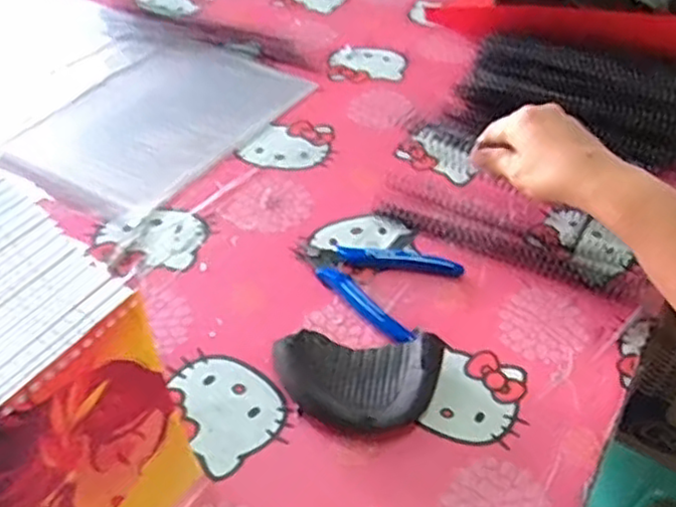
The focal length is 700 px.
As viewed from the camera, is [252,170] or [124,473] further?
[252,170]

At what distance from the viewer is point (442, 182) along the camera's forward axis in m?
0.59

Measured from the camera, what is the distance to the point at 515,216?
563 millimetres

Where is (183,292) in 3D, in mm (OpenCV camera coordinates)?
(-107, 28, 506)

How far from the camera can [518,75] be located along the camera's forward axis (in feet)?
2.14

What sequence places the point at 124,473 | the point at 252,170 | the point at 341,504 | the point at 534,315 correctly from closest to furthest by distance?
the point at 124,473 → the point at 341,504 → the point at 534,315 → the point at 252,170

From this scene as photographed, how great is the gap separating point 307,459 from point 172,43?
1.676 ft

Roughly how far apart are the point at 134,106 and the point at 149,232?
178mm

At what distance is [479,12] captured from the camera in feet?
2.57

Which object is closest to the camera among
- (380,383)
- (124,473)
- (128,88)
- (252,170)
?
(124,473)

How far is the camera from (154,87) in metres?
0.70

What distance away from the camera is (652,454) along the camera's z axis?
668 millimetres

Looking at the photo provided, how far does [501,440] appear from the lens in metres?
0.42

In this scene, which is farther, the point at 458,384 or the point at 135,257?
the point at 135,257

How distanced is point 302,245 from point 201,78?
26.1cm

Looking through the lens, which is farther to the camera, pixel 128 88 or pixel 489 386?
pixel 128 88

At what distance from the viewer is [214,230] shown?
553mm

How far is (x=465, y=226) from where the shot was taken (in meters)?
0.55

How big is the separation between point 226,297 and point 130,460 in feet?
0.57

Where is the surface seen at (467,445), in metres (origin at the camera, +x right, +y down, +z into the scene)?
(0.079, 0.117, 0.417)

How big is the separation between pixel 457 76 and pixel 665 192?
31.2 cm

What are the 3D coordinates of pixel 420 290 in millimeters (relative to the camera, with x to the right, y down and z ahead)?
(60, 27, 505)

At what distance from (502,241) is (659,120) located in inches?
8.06
